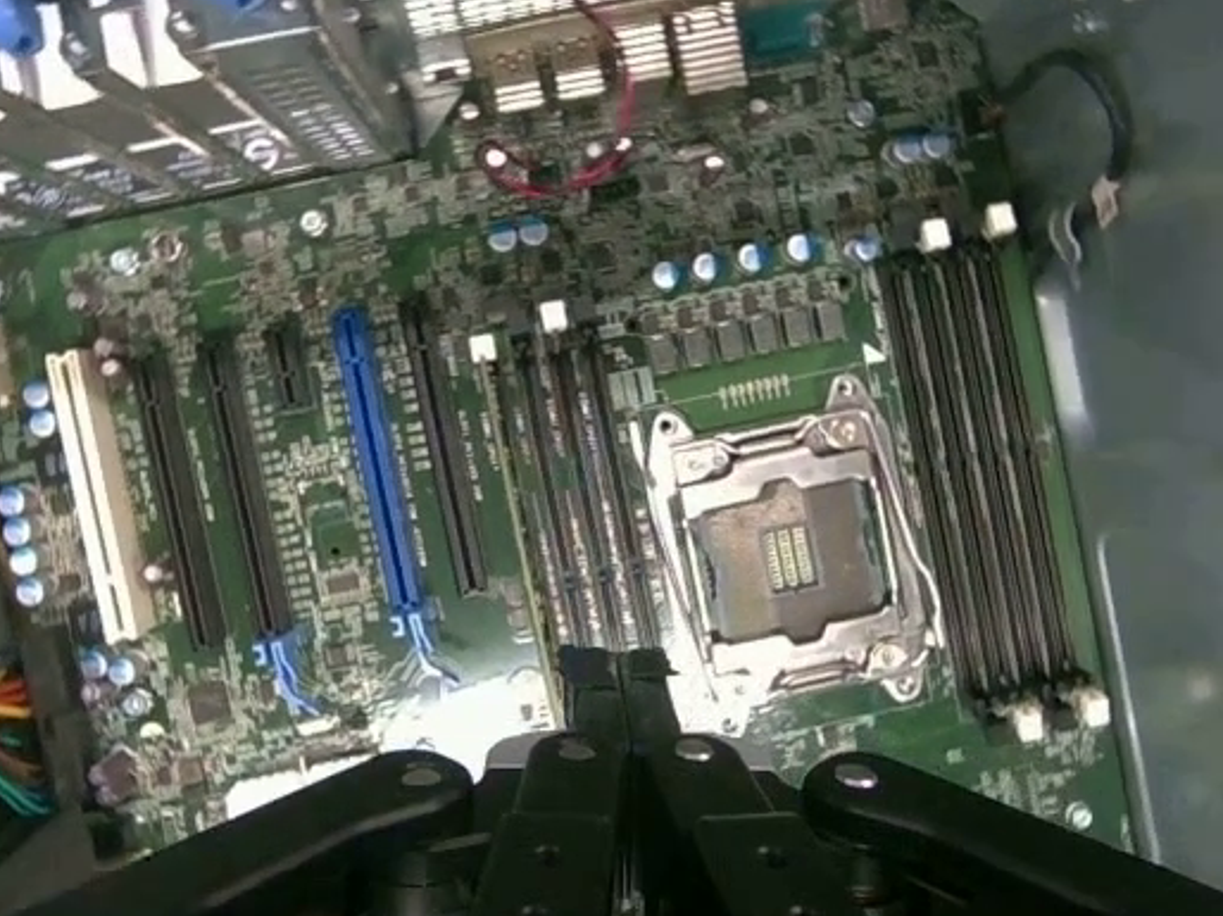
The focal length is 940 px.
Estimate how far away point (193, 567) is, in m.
0.279
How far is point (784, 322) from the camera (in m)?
0.283
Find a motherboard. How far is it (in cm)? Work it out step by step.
Pixel: (365, 441)
Endpoints: (17, 594), (1047, 394)
Apparent span = √((1047 - 17)² + (594 - 394)²) = 1049 px
Actual span ≈ 31.9 cm
Depth = focal length × actual span / apparent span = 940 × 31.9 / 1049 = 28.6 cm
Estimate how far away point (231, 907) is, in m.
0.079
